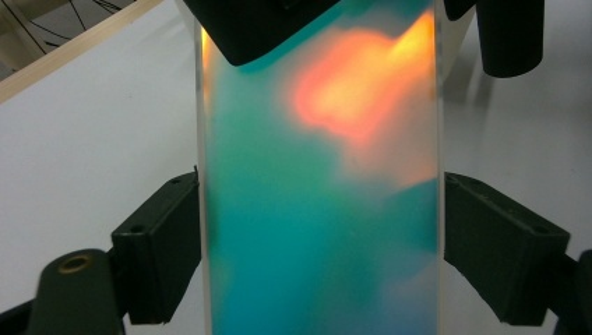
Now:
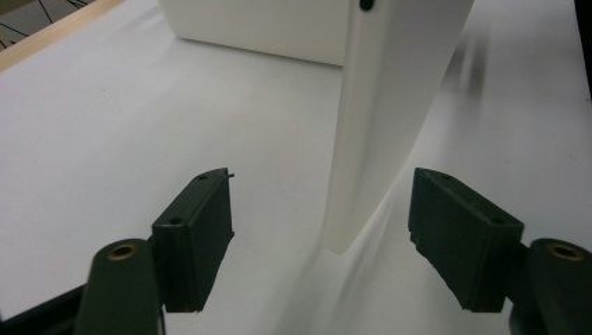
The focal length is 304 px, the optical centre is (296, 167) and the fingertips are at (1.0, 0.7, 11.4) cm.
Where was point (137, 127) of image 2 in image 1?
[160, 133]
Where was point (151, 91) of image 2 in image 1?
[173, 98]
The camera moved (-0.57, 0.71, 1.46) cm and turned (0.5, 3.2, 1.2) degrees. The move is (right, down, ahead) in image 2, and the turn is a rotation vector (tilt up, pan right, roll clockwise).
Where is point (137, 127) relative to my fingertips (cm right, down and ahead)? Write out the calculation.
In image 1: (160, 133)
Lens distortion: small
With the camera's turn undone = (160, 133) rotated by (-0.5, -3.2, -1.2) degrees = (139, 138)
Parallax in y = 138 - 127 = 11 px
Pixels from centre = 138 - 167 = -29 px
Depth = (focal length * move down - pixels from centre * move ahead) / parallax = (304 * 0.71 - (-29) * 1.46) / 11 = (215.84 - (-42.34)) / 11 = 258.18 / 11 = 23.5 cm
Right of the camera = (x - centre x) * depth / focal length = (137 - 296) * 23.5 / 304 = -12.3 cm
Down from the camera = (y - centre y) * depth / focal length = (127 - 167) * 23.5 / 304 = -3.1 cm
Offset = (right, down, depth) - fingertips = (-12.3, -3.1, 23.5) - (1.0, 0.7, 11.4) = (-13.3, -3.8, 12.1) cm
If I closed now, would that point be between the fingertips? no
